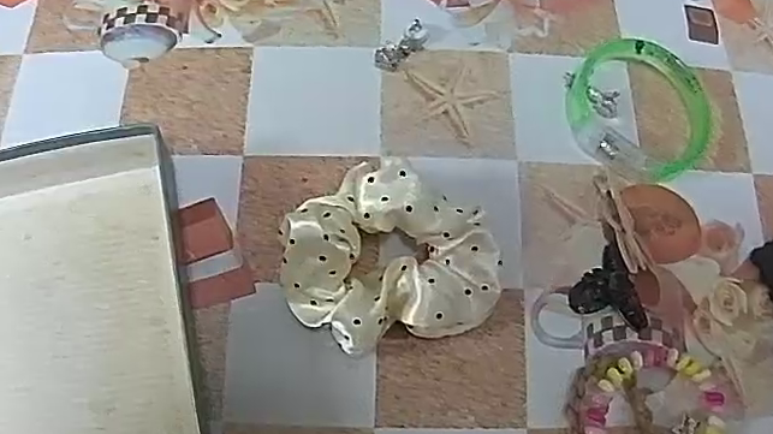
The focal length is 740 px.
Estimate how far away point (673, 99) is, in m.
0.364
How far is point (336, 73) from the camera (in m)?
0.372
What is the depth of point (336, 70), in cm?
37.2
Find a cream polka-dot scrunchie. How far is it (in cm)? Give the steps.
Pixel: (446, 289)
Edges: (280, 275), (488, 232)
Apparent size = √((488 - 280)² + (275 - 232)²) = 212 px
Physical size ≈ 9.5 cm
Depth = focal length · physical size / apparent size = 740 · 9.5 / 212 = 33.2 cm
